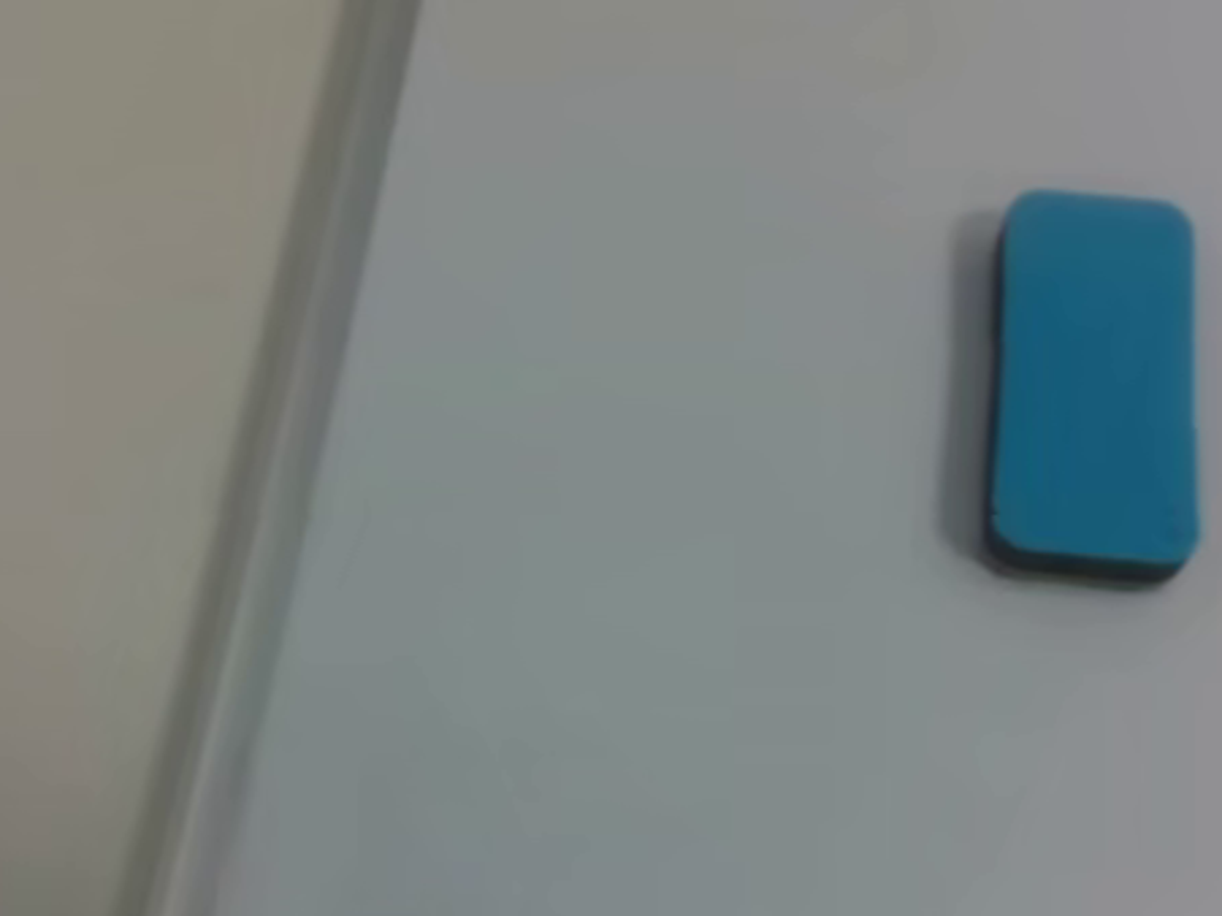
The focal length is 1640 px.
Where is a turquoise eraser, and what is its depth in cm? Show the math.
Location: (1093, 481)
Endpoints: (995, 386), (1193, 386)
Apparent size = 1193 - 995 = 198 px
Physical size: about 4.9 cm
Distance from the camera = focal length * physical size / apparent size = 1640 * 4.9 / 198 = 40.6 cm
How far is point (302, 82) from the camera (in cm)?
48.8
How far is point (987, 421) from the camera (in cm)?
42.9
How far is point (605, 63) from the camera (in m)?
0.477
